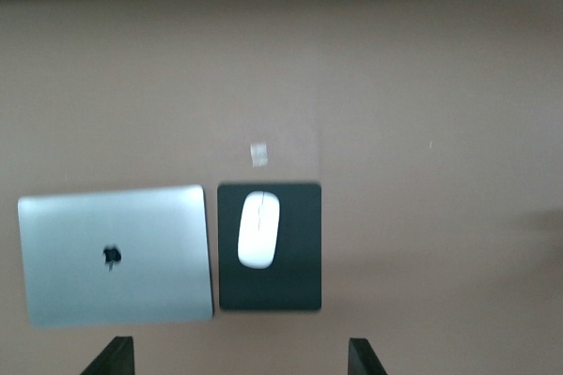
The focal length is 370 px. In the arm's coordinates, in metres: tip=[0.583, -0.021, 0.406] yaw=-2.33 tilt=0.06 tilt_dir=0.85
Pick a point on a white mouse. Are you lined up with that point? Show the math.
White mouse: at (258, 226)
Going straight down, the gripper lands at: (274, 225)
Error right in the image ≈ -0.023 m
Error up in the image ≈ -0.002 m
Image right, in the arm's axes = (cos(yaw), sin(yaw)) = (cos(-2.33), sin(-2.33)) = (-0.688, -0.725)
Image up, in the arm's axes = (-sin(yaw), cos(yaw)) = (0.725, -0.688)
Move = error right × image right + error up × image up = -0.023 × (-0.688, -0.725) + (-0.002) × (0.725, -0.688) = (0.014, 0.018) m
Goal = tip + move = (0.583, -0.021) + (0.014, 0.018) = (0.597, -0.003) m
Length of the move = √(0.014² + 0.018²) = 0.023 m
Lined up (within 0.02 m)? 0.023 ≥ 0.02, so no
